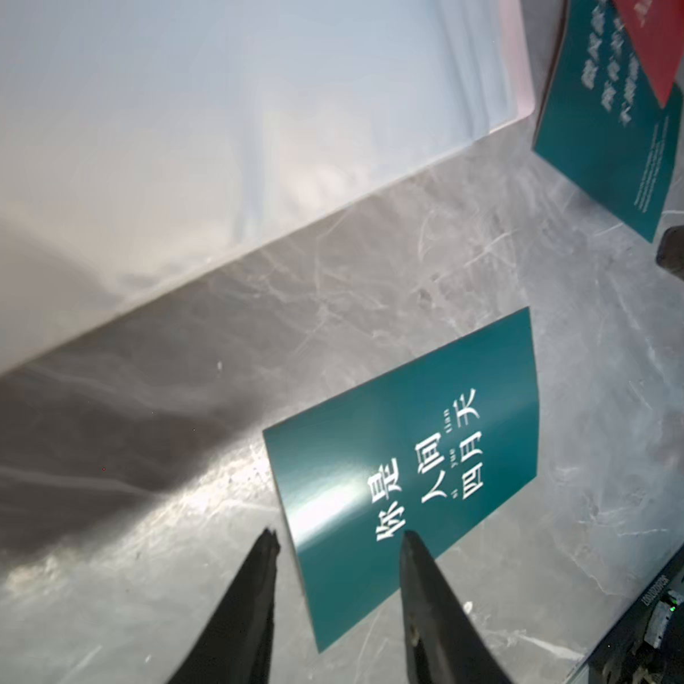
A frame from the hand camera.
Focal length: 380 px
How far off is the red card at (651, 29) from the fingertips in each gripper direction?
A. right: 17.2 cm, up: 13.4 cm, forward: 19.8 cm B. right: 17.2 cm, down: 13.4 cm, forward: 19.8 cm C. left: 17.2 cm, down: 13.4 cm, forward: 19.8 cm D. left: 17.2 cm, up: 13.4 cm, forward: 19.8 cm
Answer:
A
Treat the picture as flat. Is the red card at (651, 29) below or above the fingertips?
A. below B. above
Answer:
B
